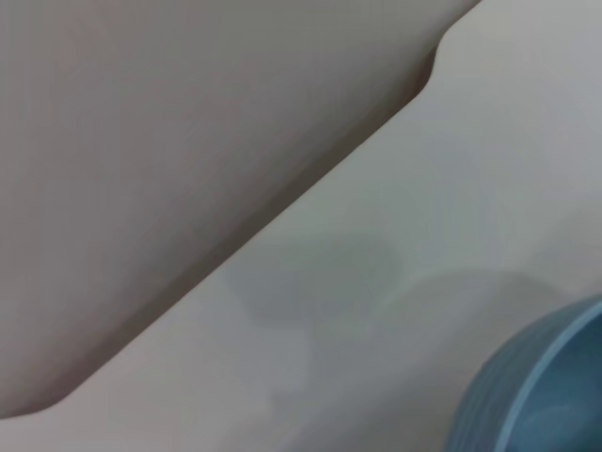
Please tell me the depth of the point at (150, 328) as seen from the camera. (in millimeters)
352

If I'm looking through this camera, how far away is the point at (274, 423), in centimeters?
31.7

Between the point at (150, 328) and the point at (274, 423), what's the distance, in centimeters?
9.6

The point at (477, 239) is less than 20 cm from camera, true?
No

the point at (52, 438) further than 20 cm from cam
Yes

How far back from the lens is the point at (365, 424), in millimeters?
310

